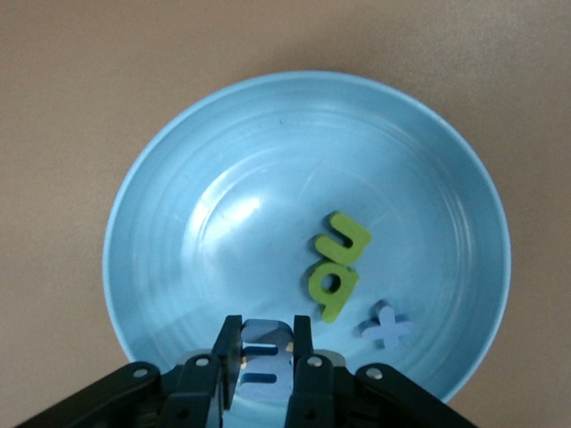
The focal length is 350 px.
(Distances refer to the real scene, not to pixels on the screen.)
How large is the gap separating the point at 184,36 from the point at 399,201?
0.453 ft

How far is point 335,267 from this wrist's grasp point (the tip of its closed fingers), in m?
0.053

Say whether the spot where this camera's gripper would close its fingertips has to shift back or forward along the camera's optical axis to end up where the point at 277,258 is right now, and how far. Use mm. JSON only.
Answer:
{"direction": "forward", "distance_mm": 25}

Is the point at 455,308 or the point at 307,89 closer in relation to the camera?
the point at 307,89

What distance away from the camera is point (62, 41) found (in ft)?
0.562

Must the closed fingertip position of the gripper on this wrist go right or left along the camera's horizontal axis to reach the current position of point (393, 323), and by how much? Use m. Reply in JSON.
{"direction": "right", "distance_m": 0.069}

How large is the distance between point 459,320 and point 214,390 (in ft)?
0.477

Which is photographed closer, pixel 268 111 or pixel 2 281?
pixel 268 111

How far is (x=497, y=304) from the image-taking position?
0.561ft

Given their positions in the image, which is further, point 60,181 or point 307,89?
point 60,181

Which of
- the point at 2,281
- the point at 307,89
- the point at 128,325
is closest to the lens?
the point at 307,89

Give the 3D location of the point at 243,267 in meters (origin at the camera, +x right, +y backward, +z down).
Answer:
(-0.025, -0.190, 0.027)

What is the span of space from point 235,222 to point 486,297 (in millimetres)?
136

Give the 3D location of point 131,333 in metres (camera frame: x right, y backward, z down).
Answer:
(-0.080, -0.176, 0.059)

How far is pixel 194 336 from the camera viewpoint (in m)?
0.194

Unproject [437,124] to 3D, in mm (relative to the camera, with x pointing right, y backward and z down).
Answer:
(66, -153, -42)

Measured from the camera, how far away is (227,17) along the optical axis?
0.170 meters

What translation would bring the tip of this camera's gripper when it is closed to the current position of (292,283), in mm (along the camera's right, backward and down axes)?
(12, -28, -25)

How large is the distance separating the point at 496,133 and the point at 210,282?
6.85 inches

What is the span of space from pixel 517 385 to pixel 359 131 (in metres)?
0.187

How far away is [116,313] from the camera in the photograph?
0.562 ft

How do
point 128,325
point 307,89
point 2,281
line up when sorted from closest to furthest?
point 307,89, point 128,325, point 2,281

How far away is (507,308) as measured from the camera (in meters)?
0.202

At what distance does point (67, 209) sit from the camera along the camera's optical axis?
18.8 cm

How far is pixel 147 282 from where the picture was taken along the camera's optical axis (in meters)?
0.182

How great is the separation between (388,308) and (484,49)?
0.470 feet

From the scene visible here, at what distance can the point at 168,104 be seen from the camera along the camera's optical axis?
0.178 meters
